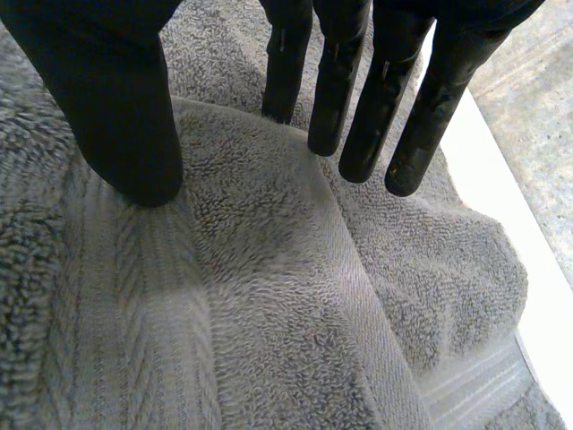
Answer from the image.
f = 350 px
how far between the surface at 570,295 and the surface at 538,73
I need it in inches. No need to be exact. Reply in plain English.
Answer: Roughly 11 in in a straight line.
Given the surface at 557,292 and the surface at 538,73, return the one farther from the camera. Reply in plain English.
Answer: That's the surface at 538,73.
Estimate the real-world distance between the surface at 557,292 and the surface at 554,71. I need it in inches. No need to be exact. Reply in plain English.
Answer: Best guess: 11 in.
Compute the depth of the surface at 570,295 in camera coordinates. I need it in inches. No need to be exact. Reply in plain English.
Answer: Approximately 16 in.
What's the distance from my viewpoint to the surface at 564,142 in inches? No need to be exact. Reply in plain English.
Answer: About 17 in from the camera.
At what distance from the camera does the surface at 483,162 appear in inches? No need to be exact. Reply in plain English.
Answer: About 17 in from the camera.
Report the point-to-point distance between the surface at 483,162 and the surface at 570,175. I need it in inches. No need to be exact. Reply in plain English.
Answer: Just about 4 in.
